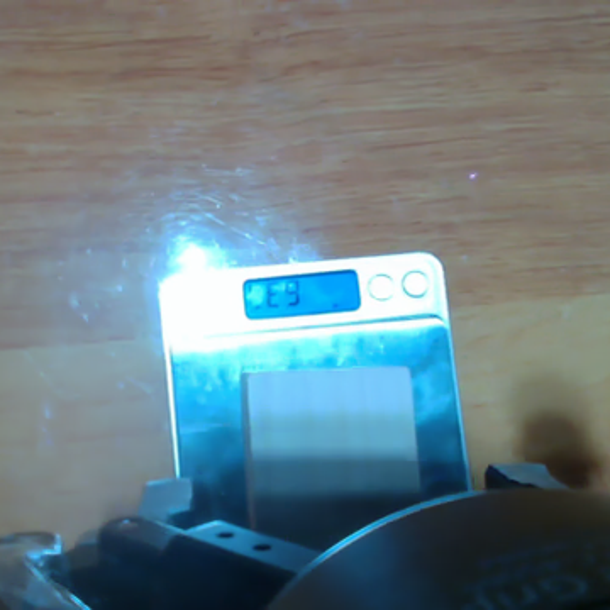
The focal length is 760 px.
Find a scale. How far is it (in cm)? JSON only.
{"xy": [319, 431], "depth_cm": 22.4}
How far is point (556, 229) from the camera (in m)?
0.297
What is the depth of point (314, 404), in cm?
22.4
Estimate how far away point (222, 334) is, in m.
0.284
